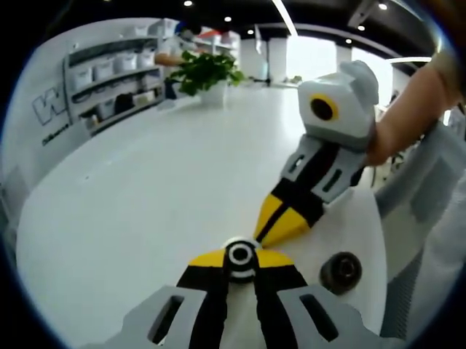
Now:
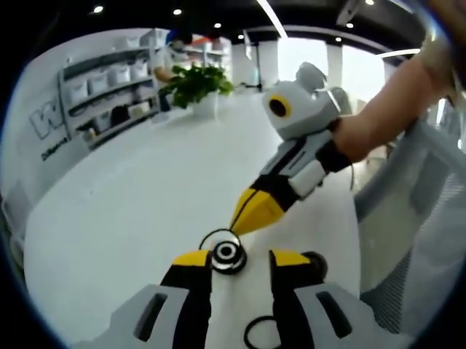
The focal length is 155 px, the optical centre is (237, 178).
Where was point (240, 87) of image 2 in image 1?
[248, 81]
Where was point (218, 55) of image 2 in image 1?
[227, 49]
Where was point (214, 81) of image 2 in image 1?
[225, 69]
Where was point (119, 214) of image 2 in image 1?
[116, 203]
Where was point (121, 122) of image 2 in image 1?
[126, 110]
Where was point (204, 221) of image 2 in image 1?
[217, 215]
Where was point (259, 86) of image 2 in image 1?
[268, 81]
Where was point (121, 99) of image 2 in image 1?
[126, 88]
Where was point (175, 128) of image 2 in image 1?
[182, 115]
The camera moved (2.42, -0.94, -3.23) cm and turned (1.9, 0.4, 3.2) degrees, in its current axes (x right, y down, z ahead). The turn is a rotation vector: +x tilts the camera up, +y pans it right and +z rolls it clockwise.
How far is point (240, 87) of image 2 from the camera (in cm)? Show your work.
Same point in image 1: (248, 81)
Lens distortion: too large to triangulate
Estimated depth ~ 178.9 cm
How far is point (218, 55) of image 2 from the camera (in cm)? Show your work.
Same point in image 1: (227, 49)
Lens distortion: too large to triangulate
Estimated depth ~ 313.3 cm
